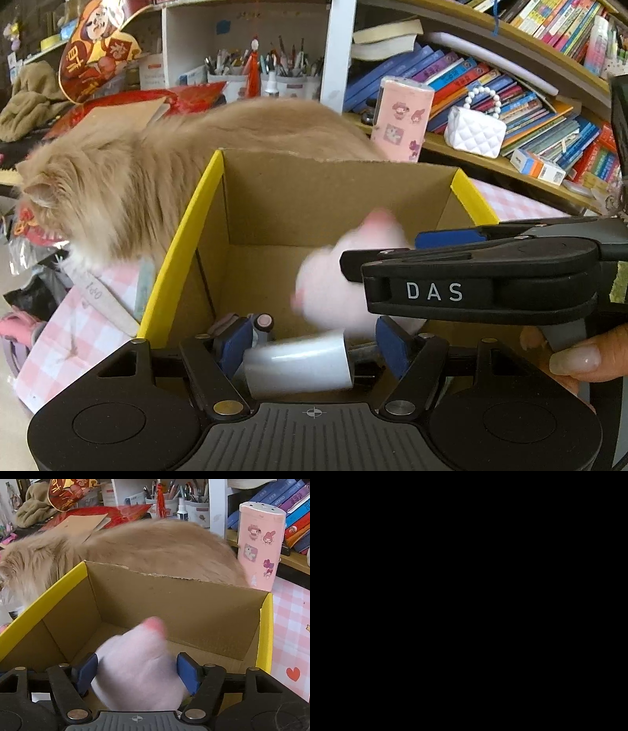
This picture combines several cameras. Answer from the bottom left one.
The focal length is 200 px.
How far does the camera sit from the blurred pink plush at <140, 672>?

Maybe 4.5 inches.

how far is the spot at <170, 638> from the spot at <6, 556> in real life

I'd say 13.5 inches.

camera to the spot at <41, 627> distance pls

8.1 inches.

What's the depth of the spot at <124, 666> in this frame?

Around 4.6 inches.

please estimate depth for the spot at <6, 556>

Looks like 12.0 inches.

